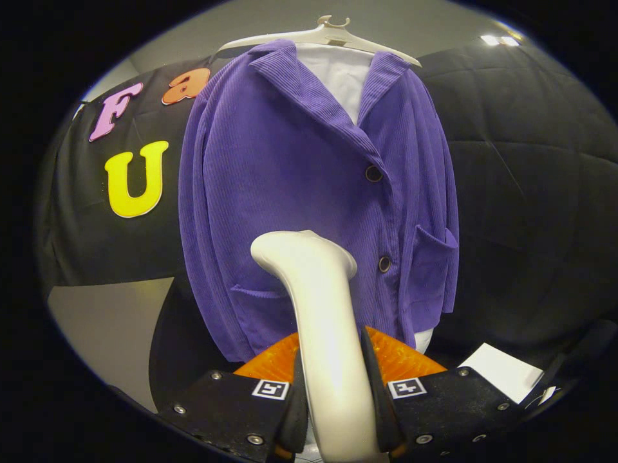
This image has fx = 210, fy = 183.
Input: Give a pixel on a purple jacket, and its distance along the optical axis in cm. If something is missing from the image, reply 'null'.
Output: (280, 173), 22.4 cm
